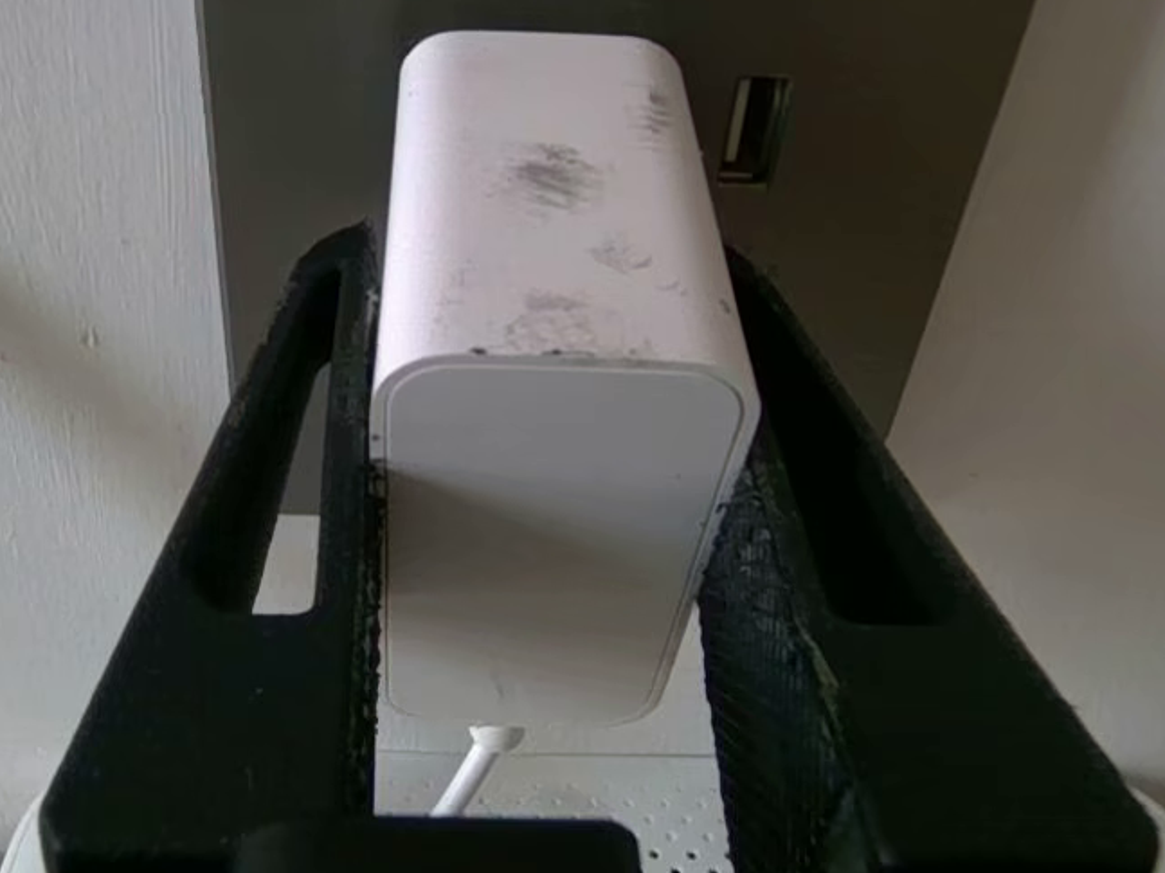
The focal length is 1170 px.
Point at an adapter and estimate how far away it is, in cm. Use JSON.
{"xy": [557, 371], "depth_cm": 9.0}
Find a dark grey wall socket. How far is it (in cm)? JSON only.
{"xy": [890, 155], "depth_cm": 13.1}
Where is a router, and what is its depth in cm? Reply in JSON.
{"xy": [681, 845], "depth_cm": 20.2}
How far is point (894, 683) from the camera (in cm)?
7.6
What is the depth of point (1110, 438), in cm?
16.6
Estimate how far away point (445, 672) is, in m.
0.12
